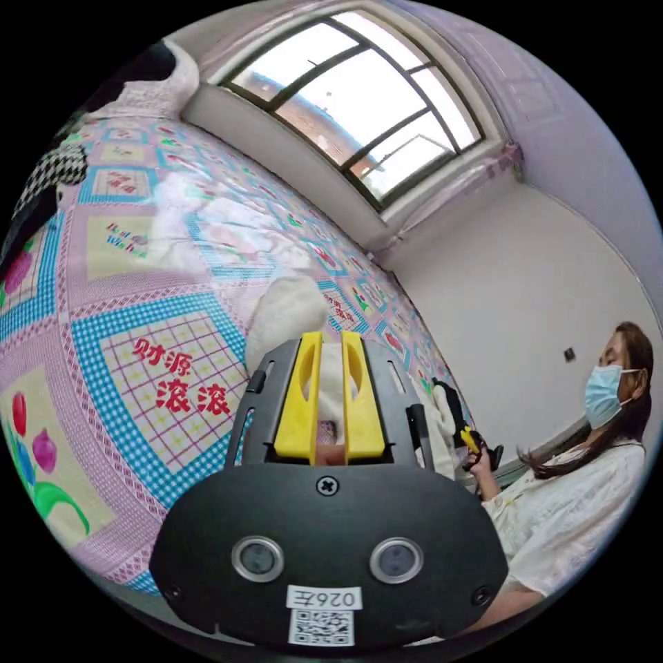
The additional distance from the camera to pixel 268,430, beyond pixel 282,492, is 2.3 cm.
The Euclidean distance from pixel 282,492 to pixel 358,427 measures 3.6 cm.
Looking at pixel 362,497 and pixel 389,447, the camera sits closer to pixel 362,497.
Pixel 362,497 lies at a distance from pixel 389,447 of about 2.4 cm.
